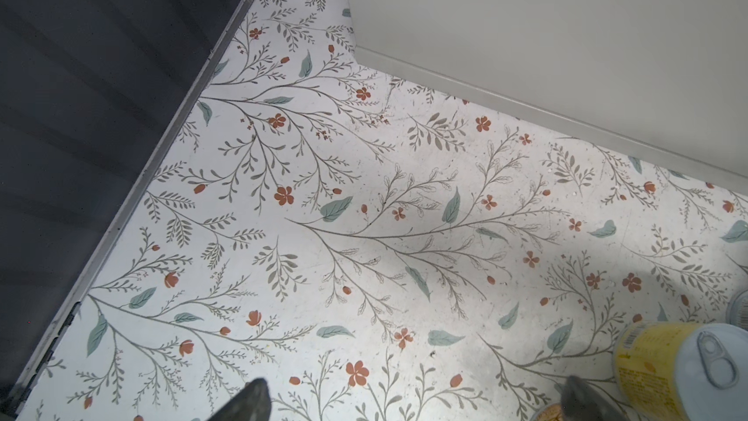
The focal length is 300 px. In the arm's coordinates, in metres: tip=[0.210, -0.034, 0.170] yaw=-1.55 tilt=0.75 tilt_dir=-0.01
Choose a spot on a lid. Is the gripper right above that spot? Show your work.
Lid: pixel (747, 407)
Spot straight below the gripper: (405, 346)
Gap right in the picture: about 0.222 m
Gap up in the picture: about -0.032 m
Picture right, in the arm's axes = (cos(yaw), sin(yaw)) = (cos(-1.55), sin(-1.55)) = (0.021, -1.000)
Picture up, in the arm's axes = (-sin(yaw), cos(yaw)) = (1.000, 0.021)
Move = gap right * picture right + gap up * picture up = 0.222 * (0.021, -1.000) + (-0.032) * (1.000, 0.021) = (-0.027, -0.223) m
Target = tip + move = (0.210, -0.034) + (-0.027, -0.223) = (0.183, -0.257) m
Distance to move = sqrt((-0.027)^2 + (-0.223)^2) = 0.225 m
Lined up (within 0.02 m)? 0.225 >= 0.02, so no
